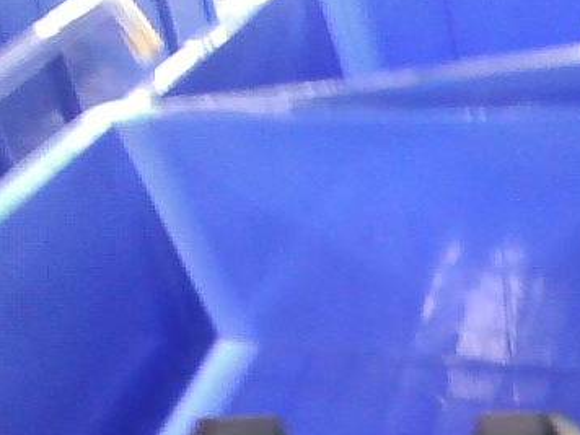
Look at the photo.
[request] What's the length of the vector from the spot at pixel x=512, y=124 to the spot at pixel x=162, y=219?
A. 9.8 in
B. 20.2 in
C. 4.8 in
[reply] A
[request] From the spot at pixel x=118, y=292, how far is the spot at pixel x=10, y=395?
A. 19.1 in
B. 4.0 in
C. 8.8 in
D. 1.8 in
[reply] B
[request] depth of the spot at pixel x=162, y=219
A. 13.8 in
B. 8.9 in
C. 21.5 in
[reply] C
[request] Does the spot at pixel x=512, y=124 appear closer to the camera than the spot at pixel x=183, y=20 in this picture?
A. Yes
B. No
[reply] A
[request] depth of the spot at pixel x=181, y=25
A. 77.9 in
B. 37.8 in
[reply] B
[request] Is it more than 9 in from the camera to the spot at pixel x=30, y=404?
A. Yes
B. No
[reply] A
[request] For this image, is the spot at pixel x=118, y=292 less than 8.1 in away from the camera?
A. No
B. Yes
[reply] A
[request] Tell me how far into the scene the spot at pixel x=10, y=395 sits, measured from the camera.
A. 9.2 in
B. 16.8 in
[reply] B
